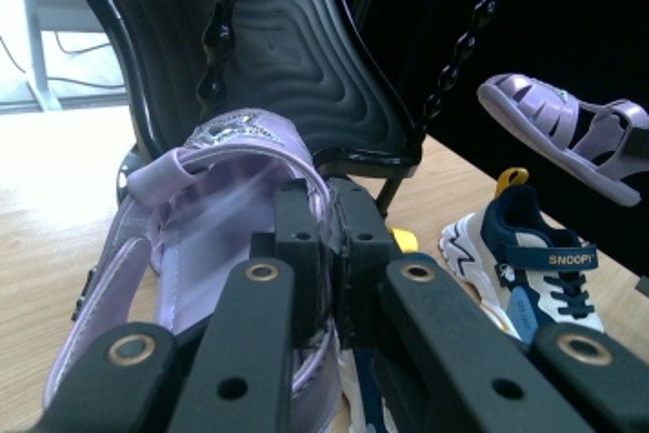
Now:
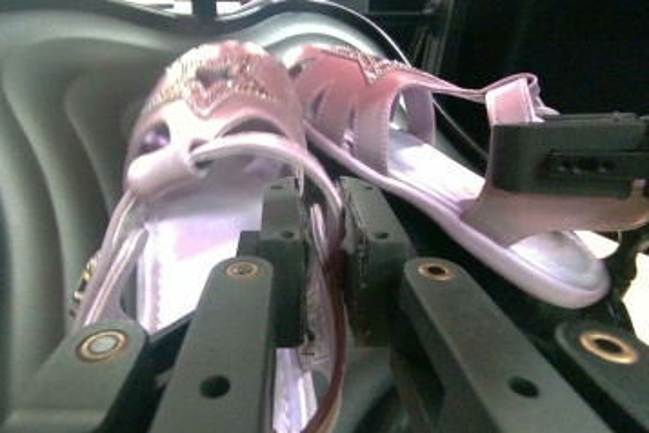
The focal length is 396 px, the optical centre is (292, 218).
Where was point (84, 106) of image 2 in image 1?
out of view
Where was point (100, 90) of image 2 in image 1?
out of view
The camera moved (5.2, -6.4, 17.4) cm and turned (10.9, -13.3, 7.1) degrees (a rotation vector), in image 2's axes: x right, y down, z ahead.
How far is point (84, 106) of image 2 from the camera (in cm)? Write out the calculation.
Match in image 1: out of view, so can't triangulate
Depth ≈ 18.8 cm
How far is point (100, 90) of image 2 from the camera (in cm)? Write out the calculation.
Match in image 1: out of view, so can't triangulate
Depth ≈ 19.6 cm
